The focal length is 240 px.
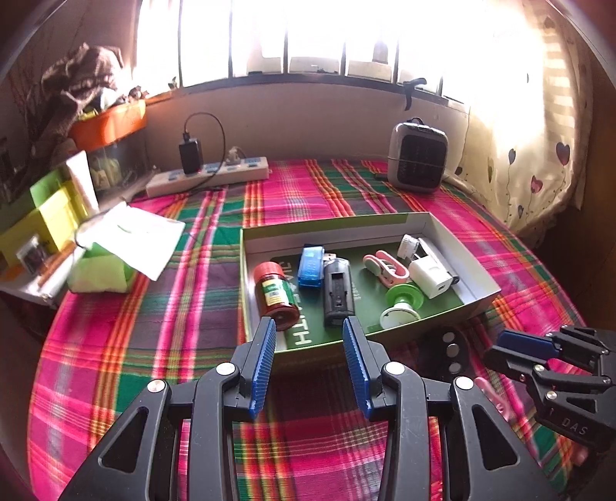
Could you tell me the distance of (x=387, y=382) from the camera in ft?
0.238

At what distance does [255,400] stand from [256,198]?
0.340 metres

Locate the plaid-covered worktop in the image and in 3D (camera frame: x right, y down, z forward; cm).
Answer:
(153,308), at (-15.5, 4.7, 20.0)

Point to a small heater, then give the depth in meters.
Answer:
[417,155], 0.375 meters

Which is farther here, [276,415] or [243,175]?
[243,175]

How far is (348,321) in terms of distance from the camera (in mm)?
112

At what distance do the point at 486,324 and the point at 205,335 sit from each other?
0.276m

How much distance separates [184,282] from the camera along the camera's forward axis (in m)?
0.228

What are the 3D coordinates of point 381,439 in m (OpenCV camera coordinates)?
(0.051, 0.121, 0.124)

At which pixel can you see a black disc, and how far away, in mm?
(448, 347), 151 mm

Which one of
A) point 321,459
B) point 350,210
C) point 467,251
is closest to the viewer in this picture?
point 321,459

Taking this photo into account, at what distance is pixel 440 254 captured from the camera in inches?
10.68

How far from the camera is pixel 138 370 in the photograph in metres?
0.149

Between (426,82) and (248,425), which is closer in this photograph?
(248,425)

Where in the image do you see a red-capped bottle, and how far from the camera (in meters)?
(275, 295), 0.177 meters

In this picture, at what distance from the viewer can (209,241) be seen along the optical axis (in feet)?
0.907

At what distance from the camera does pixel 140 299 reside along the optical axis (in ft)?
0.677

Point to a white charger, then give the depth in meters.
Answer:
(429,276), 0.214 meters

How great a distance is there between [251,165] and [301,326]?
0.347 metres

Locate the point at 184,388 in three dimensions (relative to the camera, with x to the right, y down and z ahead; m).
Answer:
(-0.045, 0.046, 0.069)

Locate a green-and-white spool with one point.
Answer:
(400, 304)

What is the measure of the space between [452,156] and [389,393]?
0.717m

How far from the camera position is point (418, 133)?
1.150 ft
